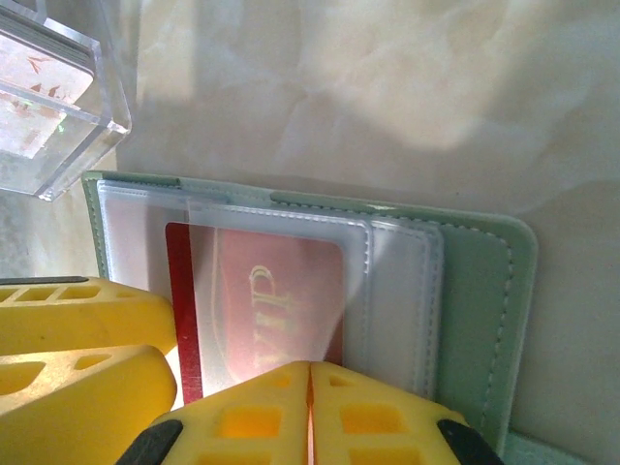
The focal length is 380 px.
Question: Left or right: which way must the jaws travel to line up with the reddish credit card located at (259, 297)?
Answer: Left.

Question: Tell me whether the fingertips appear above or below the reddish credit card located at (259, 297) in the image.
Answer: Below.

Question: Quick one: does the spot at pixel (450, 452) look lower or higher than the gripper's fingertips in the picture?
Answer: Lower.

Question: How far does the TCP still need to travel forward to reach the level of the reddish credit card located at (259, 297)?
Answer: About 1.2 centimeters.

